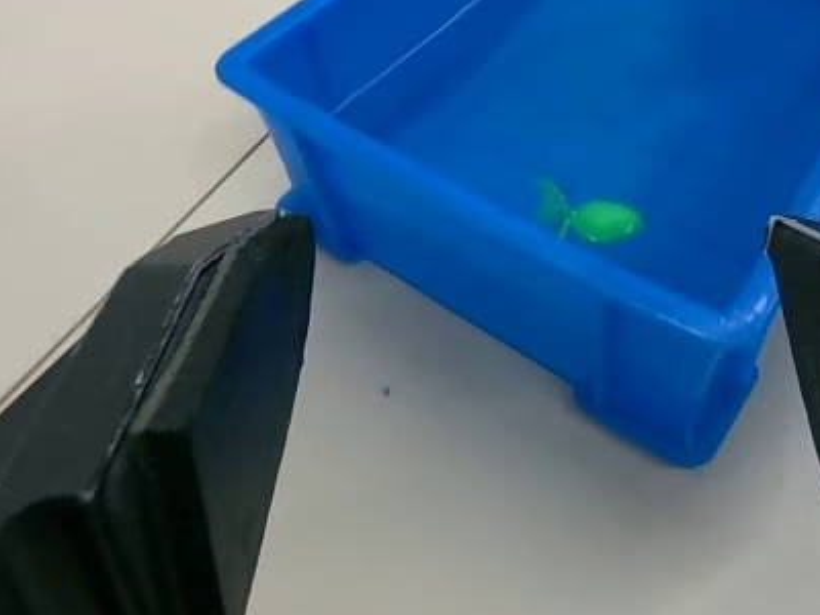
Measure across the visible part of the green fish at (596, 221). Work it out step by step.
Actual size ≈ 3.3 cm
Opposite edges: (542, 204), (634, 234)
Apparent size = √((634 − 542)² + (234 − 204)²) = 97 px
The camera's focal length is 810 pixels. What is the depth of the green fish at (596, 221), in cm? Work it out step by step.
Depth = focal length × actual size / apparent size = 810 × 3.3 / 97 = 27.6 cm
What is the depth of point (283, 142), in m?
0.23
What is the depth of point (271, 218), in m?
0.08
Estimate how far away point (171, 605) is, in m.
0.06
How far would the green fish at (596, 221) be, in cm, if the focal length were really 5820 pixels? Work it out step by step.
Depth = focal length × actual size / apparent size = 5820 × 3.3 / 97 = 198.0 cm
